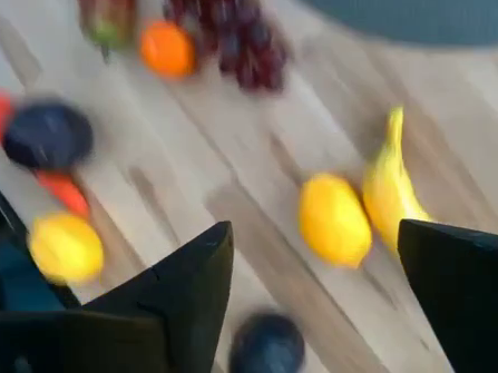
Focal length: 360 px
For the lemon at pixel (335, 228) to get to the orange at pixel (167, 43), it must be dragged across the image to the left.
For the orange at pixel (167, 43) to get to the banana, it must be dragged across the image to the right.
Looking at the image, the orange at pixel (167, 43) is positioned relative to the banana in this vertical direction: up.
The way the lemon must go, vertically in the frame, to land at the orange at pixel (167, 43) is up.
